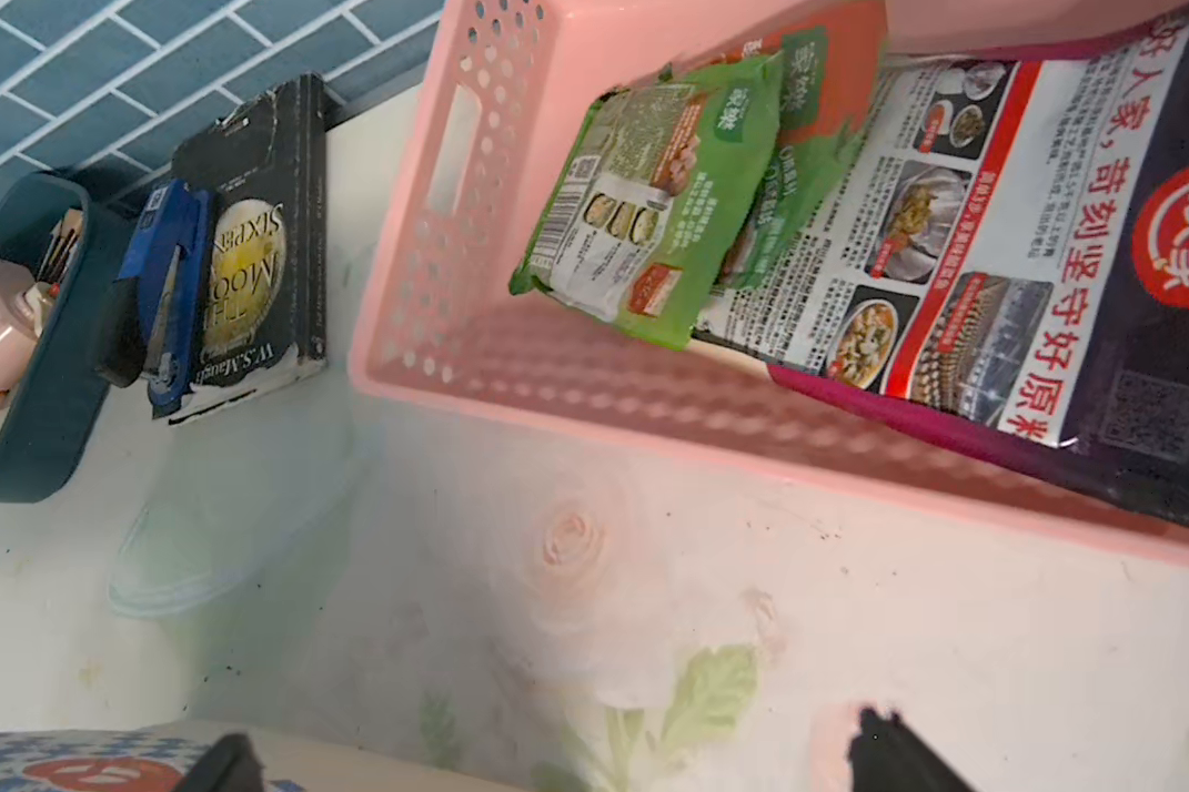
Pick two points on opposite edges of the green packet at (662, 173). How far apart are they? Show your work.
Real span ≈ 12.6 cm
Opposite edges: (596, 316), (712, 66)
Span in the image = √((712 - 596)² + (316 - 66)²) = 276 px
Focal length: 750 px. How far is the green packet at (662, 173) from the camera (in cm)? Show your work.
Depth = focal length × real span / span in the image = 750 × 12.6 / 276 = 34.2 cm
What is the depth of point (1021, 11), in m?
0.335
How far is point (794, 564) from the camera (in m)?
0.319
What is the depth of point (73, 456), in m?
0.594
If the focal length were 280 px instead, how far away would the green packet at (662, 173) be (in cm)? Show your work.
Depth = focal length × real span / span in the image = 280 × 12.6 / 276 = 12.8 cm
